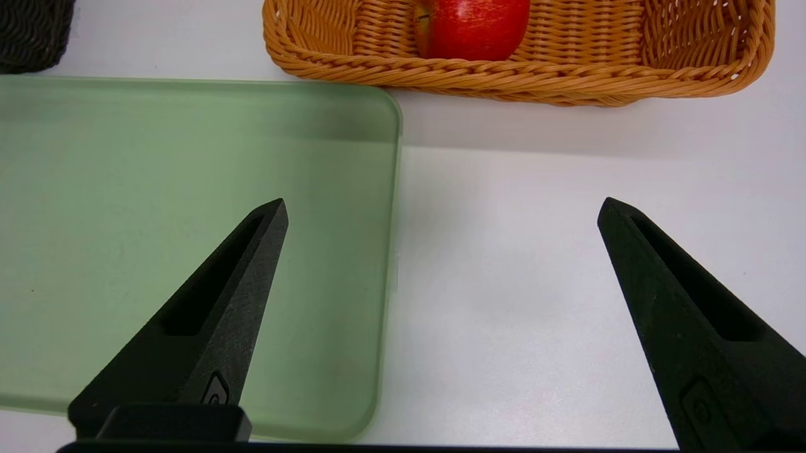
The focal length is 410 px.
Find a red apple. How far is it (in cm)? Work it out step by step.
Location: (466, 29)
Endpoints: (415, 30), (525, 30)
Apparent size = 525 - 415 = 110 px
Actual size ~ 7.3 cm
Distance from the camera = focal length * actual size / apparent size = 410 * 7.3 / 110 = 27.2 cm
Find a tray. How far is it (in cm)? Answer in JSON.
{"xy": [143, 161], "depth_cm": 33.9}
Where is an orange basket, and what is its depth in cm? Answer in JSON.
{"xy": [611, 52], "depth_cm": 31.1}
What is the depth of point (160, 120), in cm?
34.4
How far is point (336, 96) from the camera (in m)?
0.334
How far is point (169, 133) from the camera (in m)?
0.342
